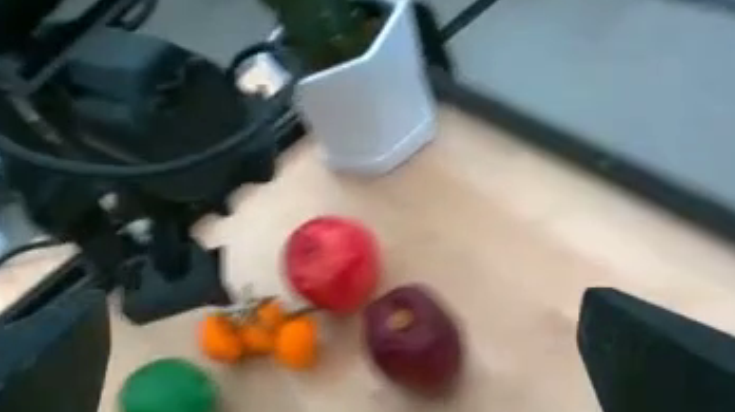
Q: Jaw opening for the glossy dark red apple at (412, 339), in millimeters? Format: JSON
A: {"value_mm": 59}
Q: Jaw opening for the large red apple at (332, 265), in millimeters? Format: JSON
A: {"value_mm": 75}
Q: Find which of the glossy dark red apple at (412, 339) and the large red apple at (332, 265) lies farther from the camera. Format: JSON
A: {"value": "large red apple"}
